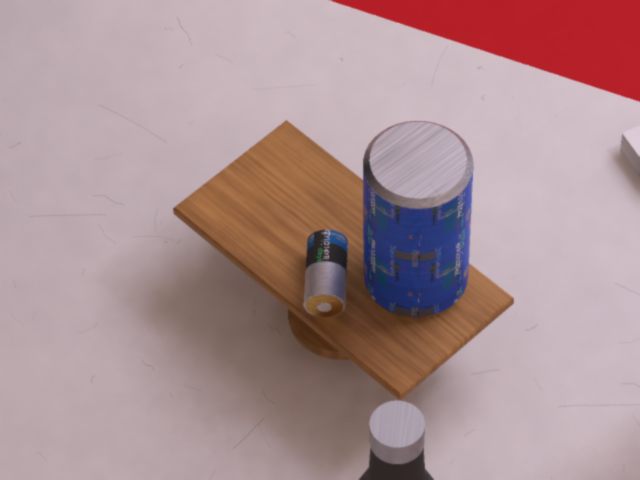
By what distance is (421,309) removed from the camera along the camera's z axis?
67.14 inches

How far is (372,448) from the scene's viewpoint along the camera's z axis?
1.492 metres

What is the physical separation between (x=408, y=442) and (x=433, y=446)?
27.2cm

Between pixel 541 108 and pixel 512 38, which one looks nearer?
pixel 541 108

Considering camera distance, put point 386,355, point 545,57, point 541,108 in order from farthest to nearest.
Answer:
point 545,57 → point 541,108 → point 386,355

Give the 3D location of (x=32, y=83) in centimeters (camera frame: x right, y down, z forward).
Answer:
(-20.2, -11.0, 192.9)

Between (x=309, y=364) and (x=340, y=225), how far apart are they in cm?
9.5

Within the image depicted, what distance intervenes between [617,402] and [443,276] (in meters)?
0.162

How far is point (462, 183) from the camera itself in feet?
5.342

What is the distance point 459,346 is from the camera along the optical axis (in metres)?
1.708

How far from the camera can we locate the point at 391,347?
1.705 metres

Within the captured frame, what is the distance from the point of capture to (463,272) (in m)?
1.702

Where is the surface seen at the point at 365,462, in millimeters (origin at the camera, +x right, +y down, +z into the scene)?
(29, 141, 1740)

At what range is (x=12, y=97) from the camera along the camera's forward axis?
6.304ft

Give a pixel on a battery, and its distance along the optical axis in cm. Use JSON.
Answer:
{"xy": [326, 273], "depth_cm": 170.7}

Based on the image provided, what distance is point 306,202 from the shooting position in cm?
177.2

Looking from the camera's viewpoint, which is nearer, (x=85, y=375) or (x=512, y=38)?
(x=85, y=375)

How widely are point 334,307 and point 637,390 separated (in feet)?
0.694
